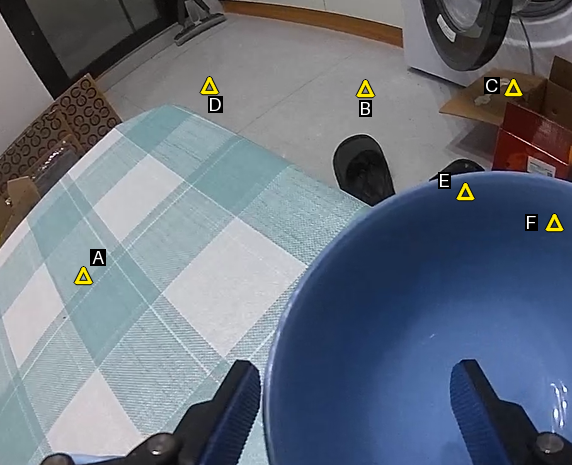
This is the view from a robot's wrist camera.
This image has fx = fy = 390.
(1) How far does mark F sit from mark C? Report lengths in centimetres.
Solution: 78.0 cm
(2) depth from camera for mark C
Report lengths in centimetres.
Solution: 72.5 cm
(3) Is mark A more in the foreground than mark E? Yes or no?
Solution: no
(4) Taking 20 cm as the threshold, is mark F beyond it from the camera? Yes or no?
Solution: no
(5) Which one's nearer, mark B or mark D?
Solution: mark B
